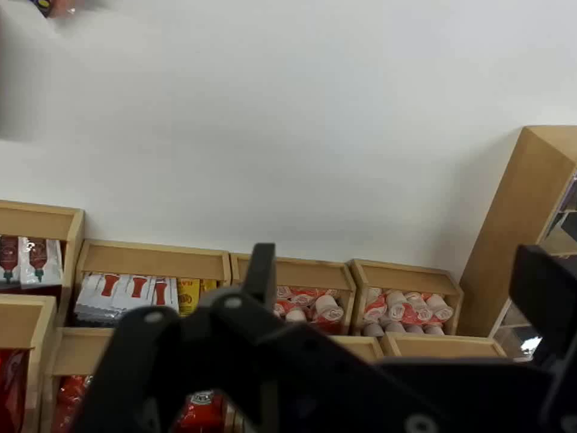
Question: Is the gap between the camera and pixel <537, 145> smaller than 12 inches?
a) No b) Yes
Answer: a) No

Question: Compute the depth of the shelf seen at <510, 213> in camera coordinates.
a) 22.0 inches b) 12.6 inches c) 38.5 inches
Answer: a) 22.0 inches

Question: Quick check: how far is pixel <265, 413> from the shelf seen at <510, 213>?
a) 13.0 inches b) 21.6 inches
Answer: b) 21.6 inches

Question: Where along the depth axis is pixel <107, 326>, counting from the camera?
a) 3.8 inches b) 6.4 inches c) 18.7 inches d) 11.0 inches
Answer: c) 18.7 inches

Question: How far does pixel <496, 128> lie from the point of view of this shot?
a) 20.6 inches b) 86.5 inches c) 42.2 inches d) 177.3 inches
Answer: a) 20.6 inches

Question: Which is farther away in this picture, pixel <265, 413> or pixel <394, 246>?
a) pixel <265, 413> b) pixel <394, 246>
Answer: b) pixel <394, 246>

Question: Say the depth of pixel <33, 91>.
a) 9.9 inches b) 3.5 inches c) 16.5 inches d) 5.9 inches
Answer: c) 16.5 inches

